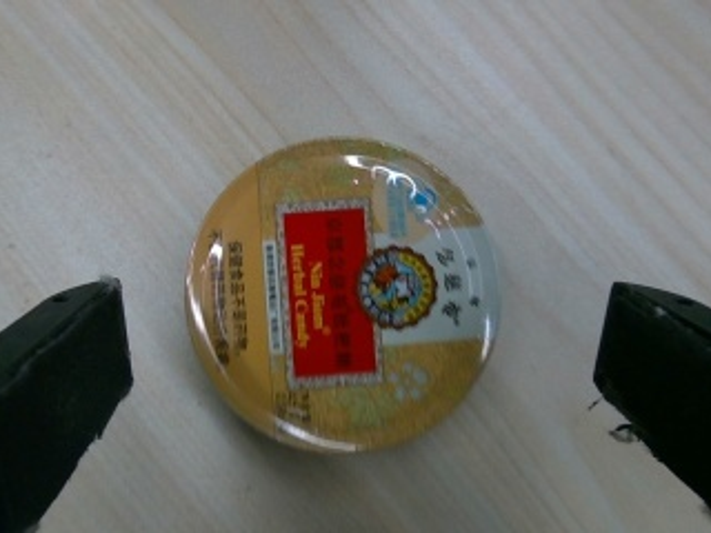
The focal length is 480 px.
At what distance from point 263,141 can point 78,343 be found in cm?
7.5

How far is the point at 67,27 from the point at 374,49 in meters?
0.084

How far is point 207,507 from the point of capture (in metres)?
0.122

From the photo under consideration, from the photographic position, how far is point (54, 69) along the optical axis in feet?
0.405

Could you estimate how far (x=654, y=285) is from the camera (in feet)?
0.449

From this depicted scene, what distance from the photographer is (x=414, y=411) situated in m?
0.105

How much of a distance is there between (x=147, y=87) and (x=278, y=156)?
48 millimetres

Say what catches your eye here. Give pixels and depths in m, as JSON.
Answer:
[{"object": "red label", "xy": [345, 294], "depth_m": 0.105}]

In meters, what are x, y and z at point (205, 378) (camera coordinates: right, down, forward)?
(-0.039, 0.029, 0.123)

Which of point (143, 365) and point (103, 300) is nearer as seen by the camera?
point (103, 300)

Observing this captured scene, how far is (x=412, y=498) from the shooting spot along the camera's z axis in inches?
5.01

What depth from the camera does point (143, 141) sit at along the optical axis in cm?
12.5

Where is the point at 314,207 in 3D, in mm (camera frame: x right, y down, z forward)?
(-9, -13, 106)

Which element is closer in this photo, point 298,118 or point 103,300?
point 103,300

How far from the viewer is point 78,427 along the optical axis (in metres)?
0.072

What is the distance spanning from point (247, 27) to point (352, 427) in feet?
0.350

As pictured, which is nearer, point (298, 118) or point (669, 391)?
point (669, 391)

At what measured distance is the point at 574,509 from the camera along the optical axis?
13.1cm
